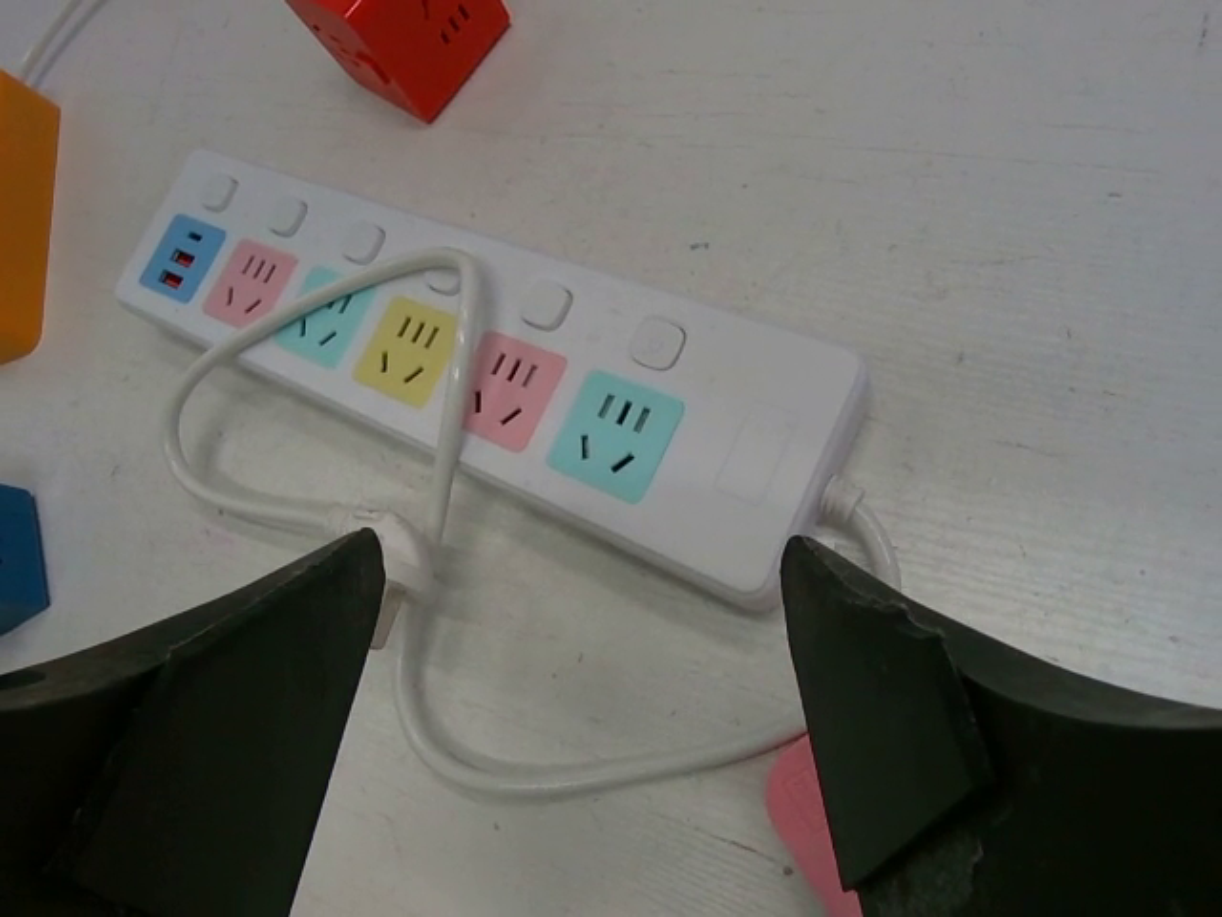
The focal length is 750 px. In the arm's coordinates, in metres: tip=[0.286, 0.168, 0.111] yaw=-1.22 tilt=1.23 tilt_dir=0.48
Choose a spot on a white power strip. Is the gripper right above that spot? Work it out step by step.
White power strip: pixel (745, 459)
Spot straight below the gripper: (688, 614)
Offset right in the image ≈ 0.025 m
Offset up in the image ≈ 0.039 m
Image right, in the arm's axes = (cos(yaw), sin(yaw)) = (cos(-1.22), sin(-1.22)) = (0.344, -0.939)
Image up, in the arm's axes = (-sin(yaw), cos(yaw)) = (0.939, 0.344)
Move = offset right * image right + offset up * image up = 0.025 * (0.344, -0.939) + 0.039 * (0.939, 0.344) = (0.045, -0.010) m
Target = tip + move = (0.286, 0.168) + (0.045, -0.010) = (0.331, 0.158) m
Length of the move = sqrt(0.045^2 + (-0.010)^2) = 0.046 m
Lined up (within 0.02 m)? 0.046 >= 0.02, so no
